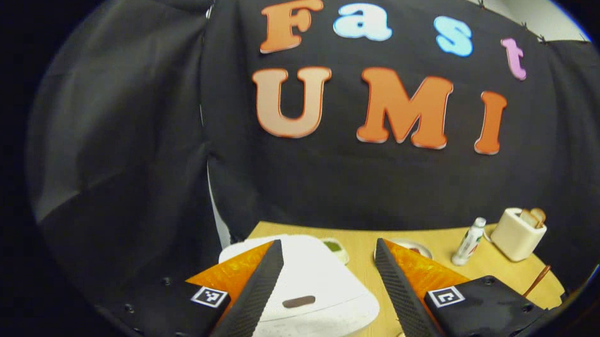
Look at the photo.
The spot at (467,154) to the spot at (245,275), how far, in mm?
891 mm.

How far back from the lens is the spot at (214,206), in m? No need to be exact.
1.00 m.

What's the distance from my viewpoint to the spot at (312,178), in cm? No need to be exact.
83 cm.

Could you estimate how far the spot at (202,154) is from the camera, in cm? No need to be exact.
88 cm.

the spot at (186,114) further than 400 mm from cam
Yes.

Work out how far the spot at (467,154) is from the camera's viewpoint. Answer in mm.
618 mm.

